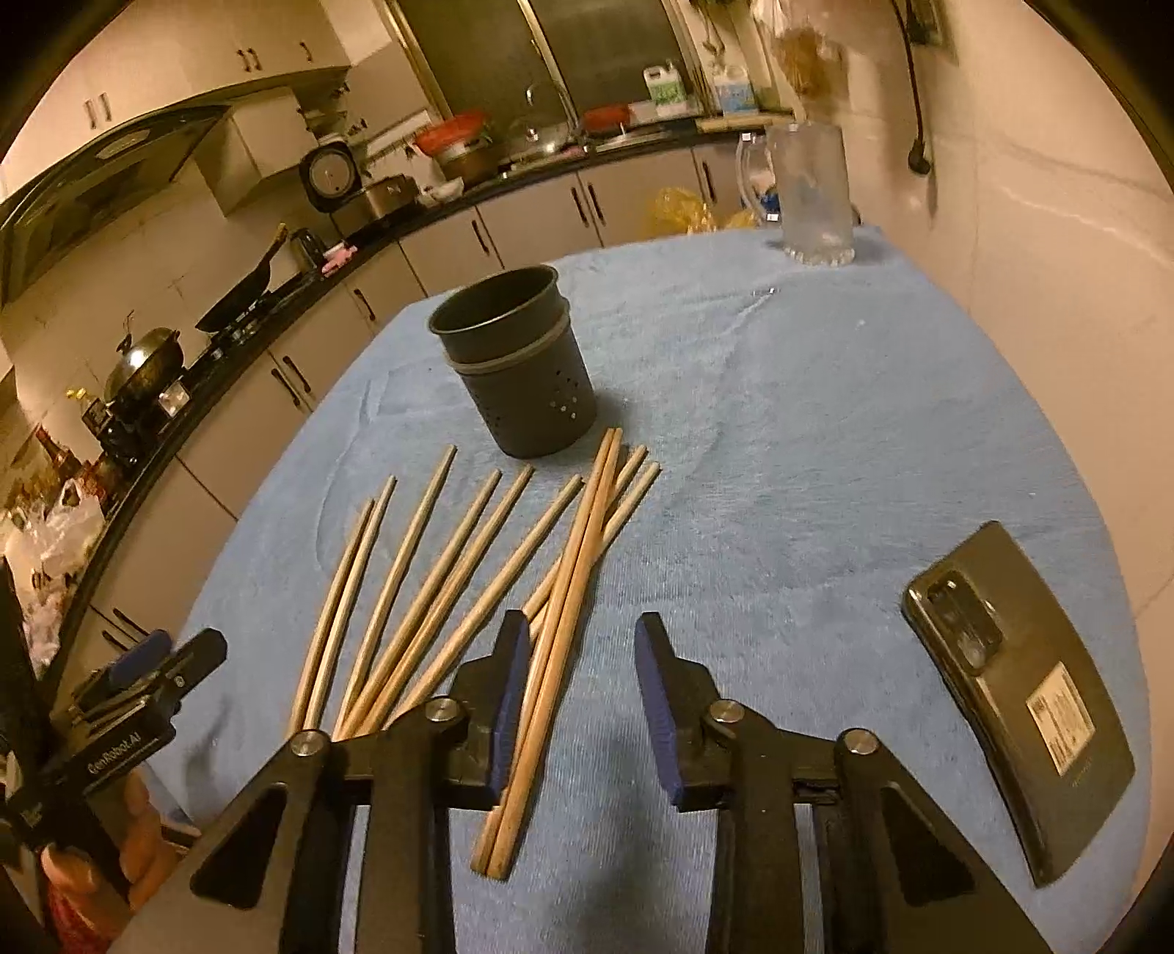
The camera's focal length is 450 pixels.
Prompt: With the gripper at the image centre, which of its sides is less likely to bump the wok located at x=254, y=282, right or left?
Response: right

Prompt: If your gaze crosses the photo side to side and lands on the wok later than the dark cup, which edge is it heading toward, left or right?
Response: left

Prompt: Were both items moved onto the same ray from the camera without changing their distances, which would be the occluded one, the dark cup or the wok?
Response: the wok

Prompt: Suppose you stand behind the camera facing the same way. Which shoulder, left or right, is the blue cloth located at x=833, y=425 farther from?
Response: left

Prompt: Would the camera flash's light be weaker by the time it reached the dark cup than at the wok?
Response: no

